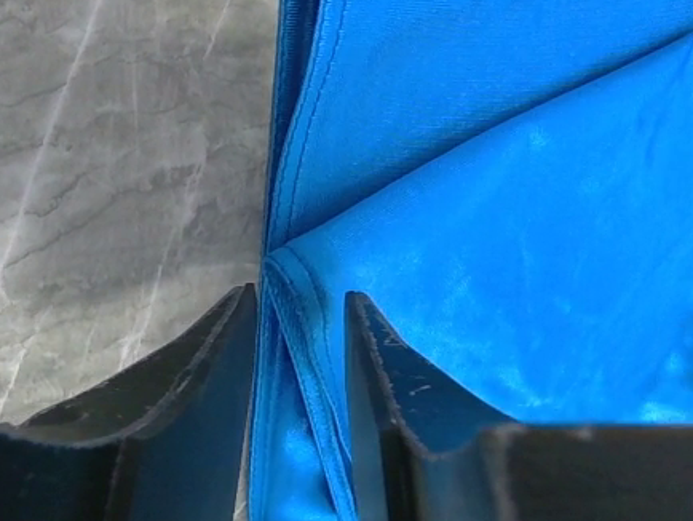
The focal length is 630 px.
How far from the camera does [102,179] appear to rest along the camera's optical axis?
139mm

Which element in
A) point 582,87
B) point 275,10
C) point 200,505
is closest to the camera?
point 200,505

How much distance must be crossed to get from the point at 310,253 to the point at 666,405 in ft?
0.83

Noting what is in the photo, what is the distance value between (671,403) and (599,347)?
8.3cm

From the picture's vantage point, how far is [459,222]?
0.19 metres

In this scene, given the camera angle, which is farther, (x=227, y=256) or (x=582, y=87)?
(x=582, y=87)

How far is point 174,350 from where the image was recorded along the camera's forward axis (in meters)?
0.10

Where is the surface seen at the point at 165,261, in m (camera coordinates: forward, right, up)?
(0.158, -0.046, 0.000)

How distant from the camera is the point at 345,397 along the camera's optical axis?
19.5 cm

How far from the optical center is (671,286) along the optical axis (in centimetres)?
27.8

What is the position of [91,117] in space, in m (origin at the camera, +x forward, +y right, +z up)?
(0.130, -0.054, 0.031)

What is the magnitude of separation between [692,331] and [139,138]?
277 mm

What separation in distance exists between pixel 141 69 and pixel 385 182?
0.07m

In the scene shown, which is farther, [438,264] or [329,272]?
[438,264]

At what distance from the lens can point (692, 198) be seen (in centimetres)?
24.5

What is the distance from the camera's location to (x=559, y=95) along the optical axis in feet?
0.61

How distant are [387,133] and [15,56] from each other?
0.290 ft

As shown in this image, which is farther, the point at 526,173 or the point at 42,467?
the point at 526,173

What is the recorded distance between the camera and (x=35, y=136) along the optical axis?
0.13m

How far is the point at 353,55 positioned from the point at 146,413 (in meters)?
0.09

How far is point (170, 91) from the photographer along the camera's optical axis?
134mm

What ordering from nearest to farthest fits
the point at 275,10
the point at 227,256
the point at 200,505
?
the point at 200,505
the point at 275,10
the point at 227,256

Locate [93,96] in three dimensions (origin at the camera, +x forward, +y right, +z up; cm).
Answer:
(12.8, -5.3, 3.4)
